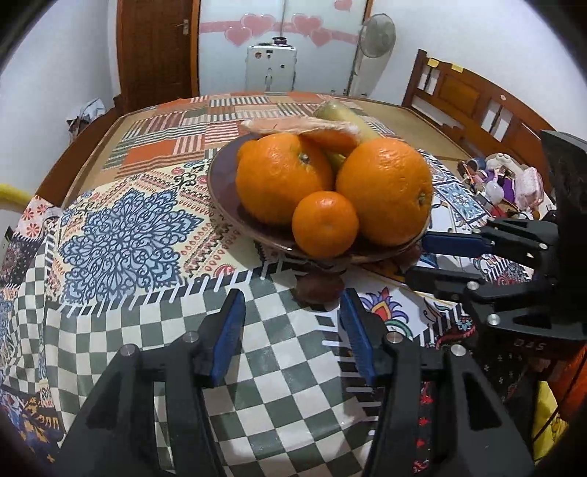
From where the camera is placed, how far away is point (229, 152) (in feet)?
0.64

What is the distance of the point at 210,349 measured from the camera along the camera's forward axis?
0.07 metres

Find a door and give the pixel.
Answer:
[154, 51]

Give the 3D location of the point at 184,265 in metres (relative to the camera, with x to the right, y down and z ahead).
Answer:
(-0.074, 0.020, 0.139)

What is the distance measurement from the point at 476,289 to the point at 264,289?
0.13 m

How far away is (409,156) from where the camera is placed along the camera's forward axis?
0.357 feet

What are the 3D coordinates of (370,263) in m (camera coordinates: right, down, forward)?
(0.054, 0.019, 0.154)

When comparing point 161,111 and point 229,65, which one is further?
point 229,65

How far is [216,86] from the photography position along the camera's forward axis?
5.091 feet

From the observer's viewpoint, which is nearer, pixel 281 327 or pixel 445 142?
pixel 281 327

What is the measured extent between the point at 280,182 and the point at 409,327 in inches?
4.70

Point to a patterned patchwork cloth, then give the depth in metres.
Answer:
(121, 238), 0.146 metres

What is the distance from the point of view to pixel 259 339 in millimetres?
113

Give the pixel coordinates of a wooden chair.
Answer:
(473, 99)

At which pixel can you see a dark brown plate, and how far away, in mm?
(223, 191), 159 mm

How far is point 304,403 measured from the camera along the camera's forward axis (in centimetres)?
9.0

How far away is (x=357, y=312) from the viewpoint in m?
0.09

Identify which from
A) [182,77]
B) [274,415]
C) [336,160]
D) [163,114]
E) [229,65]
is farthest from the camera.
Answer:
[182,77]

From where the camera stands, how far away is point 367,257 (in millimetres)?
125

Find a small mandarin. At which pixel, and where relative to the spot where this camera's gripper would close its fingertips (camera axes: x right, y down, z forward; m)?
(325, 224), offset (0.015, -0.040, -0.025)

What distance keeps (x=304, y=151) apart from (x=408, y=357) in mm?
119

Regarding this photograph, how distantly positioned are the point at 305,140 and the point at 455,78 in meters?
1.56
